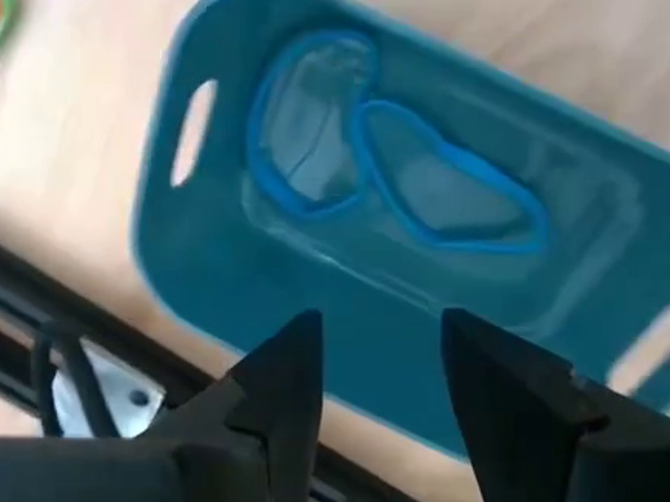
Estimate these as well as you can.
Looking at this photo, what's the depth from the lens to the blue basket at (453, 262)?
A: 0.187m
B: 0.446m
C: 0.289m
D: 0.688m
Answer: A
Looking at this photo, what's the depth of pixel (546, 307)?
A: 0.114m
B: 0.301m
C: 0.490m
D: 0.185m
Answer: D
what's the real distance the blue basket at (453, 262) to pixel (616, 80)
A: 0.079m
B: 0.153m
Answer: A
